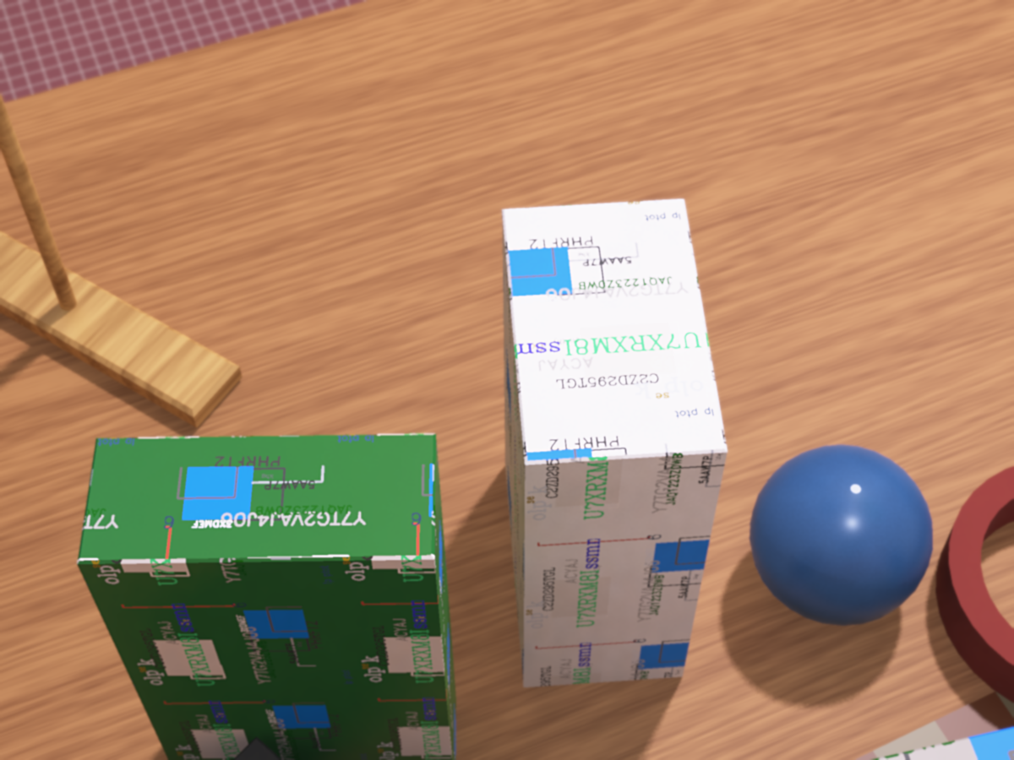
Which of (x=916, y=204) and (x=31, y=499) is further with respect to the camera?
(x=916, y=204)

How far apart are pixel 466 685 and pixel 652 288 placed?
0.599ft

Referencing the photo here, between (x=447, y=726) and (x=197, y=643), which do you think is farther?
(x=447, y=726)

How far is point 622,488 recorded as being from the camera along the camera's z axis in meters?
0.50

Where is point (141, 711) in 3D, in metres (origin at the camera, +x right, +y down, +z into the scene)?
(-0.135, 0.122, 0.610)

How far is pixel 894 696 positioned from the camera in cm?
61.2

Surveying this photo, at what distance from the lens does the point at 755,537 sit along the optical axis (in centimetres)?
60.6

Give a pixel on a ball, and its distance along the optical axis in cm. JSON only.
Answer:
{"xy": [841, 534], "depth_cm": 58.0}

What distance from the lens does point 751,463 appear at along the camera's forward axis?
66.9 cm

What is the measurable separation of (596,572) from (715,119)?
1.004 feet

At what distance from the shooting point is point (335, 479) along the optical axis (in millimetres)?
453

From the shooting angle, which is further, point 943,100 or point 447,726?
point 943,100

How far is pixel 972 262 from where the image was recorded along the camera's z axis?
72.7 centimetres

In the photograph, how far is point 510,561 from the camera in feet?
2.12

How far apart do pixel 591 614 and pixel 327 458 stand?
0.15 meters

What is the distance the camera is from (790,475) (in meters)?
0.60

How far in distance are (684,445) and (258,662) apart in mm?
142

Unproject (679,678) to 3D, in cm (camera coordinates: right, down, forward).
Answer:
(6.4, 11.1, 61.7)
